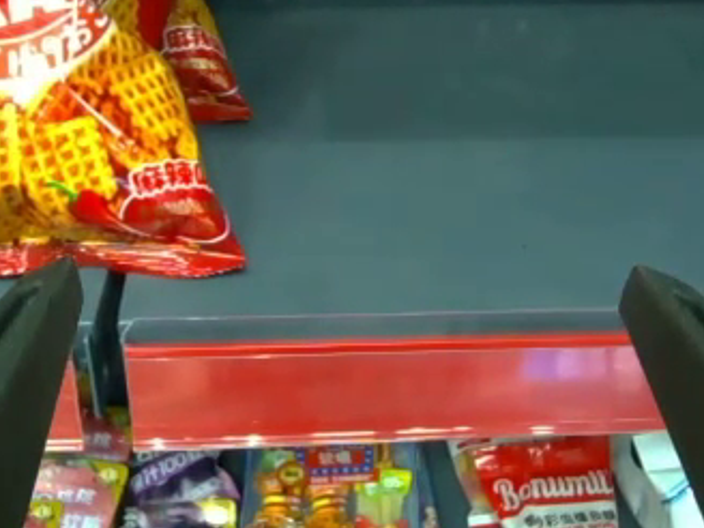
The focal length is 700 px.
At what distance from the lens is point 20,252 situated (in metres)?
0.26

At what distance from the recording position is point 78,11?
0.24m

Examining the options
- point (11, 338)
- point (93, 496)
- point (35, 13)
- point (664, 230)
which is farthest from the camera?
point (93, 496)

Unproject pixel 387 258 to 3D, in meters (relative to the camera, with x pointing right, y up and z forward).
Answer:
(0.013, 0.002, 0.285)

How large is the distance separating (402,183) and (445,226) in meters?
0.04

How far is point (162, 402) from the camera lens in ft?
0.81

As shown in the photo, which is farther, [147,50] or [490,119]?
[490,119]

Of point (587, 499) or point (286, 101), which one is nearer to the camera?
point (286, 101)

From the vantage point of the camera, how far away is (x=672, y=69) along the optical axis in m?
0.43

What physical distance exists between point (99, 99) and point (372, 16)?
26.2 cm

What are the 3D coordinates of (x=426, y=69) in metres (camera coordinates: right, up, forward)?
(0.041, 0.110, 0.414)

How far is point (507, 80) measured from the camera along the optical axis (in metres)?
0.41

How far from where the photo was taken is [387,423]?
0.26 metres

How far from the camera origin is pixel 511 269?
0.28m

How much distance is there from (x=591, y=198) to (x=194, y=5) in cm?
21.2

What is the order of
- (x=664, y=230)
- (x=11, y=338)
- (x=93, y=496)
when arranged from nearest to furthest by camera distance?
(x=11, y=338) → (x=664, y=230) → (x=93, y=496)

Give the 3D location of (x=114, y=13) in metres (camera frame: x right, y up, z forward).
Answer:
(-0.088, 0.092, 0.259)

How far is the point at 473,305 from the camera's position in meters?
0.27

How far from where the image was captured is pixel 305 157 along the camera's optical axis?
0.34 meters

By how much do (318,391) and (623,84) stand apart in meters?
0.27

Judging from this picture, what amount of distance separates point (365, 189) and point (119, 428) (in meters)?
0.15

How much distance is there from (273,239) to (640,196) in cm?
16.9
